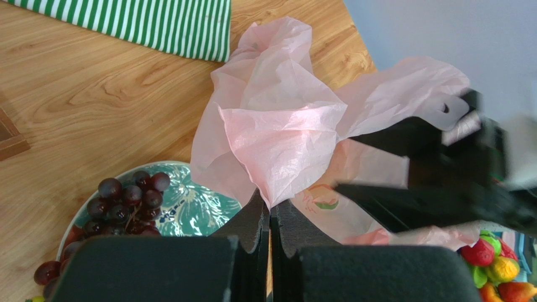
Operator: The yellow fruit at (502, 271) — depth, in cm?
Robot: approximately 70.7 centimetres
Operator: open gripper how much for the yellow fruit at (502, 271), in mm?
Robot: approximately 82 millimetres
